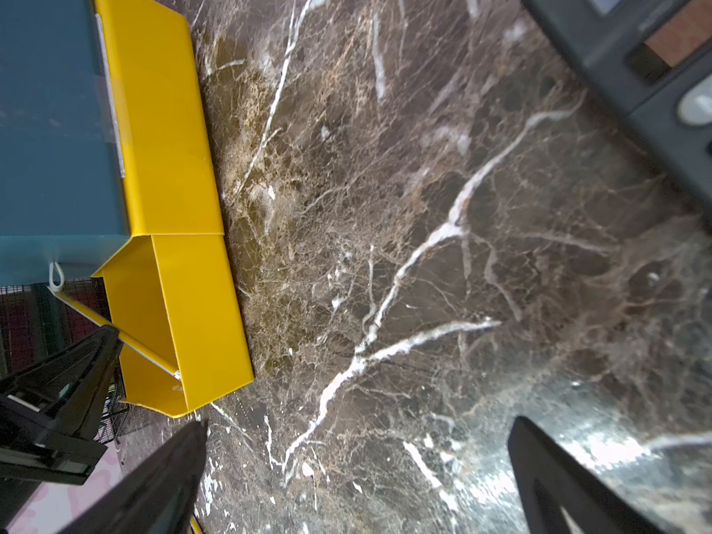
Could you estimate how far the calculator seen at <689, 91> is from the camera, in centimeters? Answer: Close to 8.2 cm.
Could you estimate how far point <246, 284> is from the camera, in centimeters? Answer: Close to 27.5 cm.
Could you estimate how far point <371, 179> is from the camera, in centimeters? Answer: Close to 17.8 cm.
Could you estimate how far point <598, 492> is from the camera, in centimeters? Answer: Close to 6.5 cm.
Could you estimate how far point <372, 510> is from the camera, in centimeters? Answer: Close to 20.0 cm.
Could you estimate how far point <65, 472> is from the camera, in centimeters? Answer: Close to 21.4 cm.
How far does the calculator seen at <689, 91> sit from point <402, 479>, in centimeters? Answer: That's roughly 20.2 cm.
